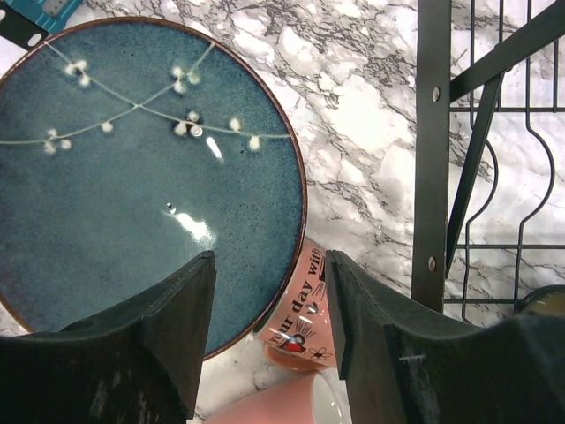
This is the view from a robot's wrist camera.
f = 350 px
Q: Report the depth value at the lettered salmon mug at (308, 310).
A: 190 millimetres
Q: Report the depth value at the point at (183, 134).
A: 217 millimetres
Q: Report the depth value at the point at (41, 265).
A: 223 millimetres
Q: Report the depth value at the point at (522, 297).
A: 251 millimetres
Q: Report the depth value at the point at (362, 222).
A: 255 millimetres
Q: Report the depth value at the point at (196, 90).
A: 208 millimetres
